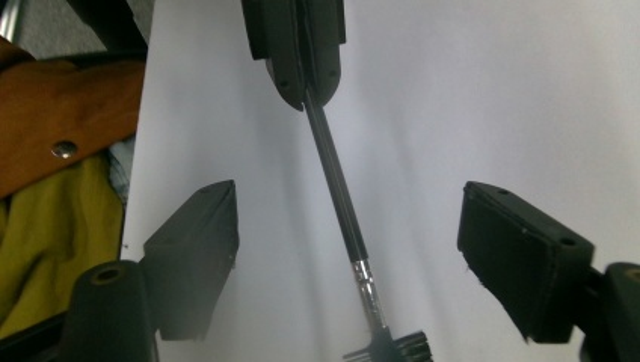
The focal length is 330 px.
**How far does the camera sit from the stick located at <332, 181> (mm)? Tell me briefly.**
The depth is 106 millimetres.

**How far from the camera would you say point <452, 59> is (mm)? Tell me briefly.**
187 millimetres or so.

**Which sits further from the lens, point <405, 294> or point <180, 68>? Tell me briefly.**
Farther: point <180, 68>

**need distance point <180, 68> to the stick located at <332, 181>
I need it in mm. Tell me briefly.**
About 136 millimetres, straight-line.

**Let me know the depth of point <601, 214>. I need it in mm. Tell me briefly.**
Roughly 165 millimetres from the viewpoint.

